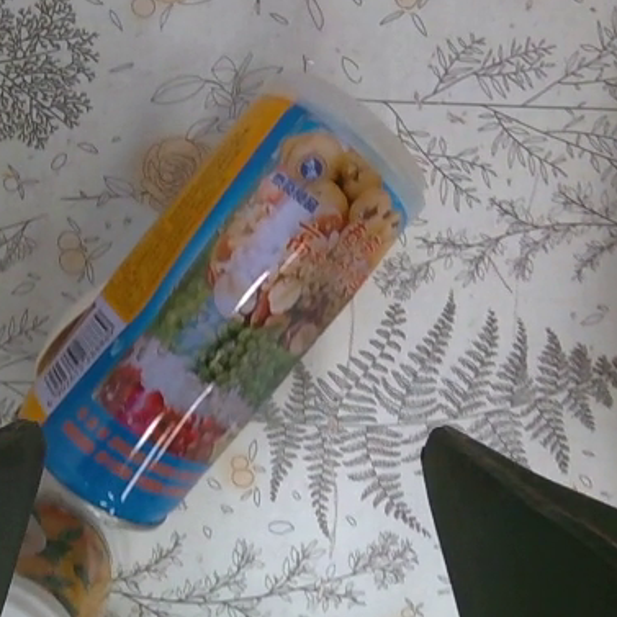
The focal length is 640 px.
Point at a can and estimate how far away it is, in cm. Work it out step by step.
Pixel: (225, 308)
Edges: (60, 483), (371, 116)
Size in the image = √((371 − 60)² + (483 − 116)²) = 481 px
Actual size ≈ 14.1 cm
Depth = focal length × actual size / size in the image = 640 × 14.1 / 481 = 18.8 cm
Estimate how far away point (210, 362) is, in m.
0.19
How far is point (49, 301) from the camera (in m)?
0.25
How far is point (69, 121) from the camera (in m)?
0.24
